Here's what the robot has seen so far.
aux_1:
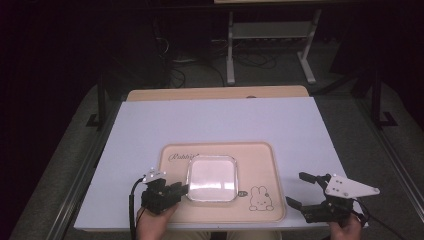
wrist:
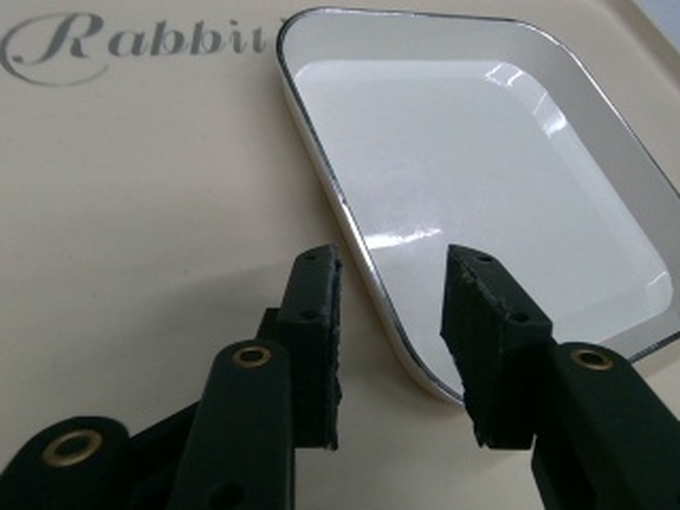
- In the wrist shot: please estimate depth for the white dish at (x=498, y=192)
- Roughly 18.7 centimetres
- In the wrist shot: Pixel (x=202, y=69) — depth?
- Roughly 17.0 centimetres
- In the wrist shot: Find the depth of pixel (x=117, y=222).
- Roughly 13.3 centimetres
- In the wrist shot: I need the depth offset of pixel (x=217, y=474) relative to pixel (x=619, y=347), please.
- Roughly -11.8 centimetres
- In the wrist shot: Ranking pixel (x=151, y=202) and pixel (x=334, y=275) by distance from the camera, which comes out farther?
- Pixel (x=151, y=202)
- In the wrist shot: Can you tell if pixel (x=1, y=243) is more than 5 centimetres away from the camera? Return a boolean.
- True
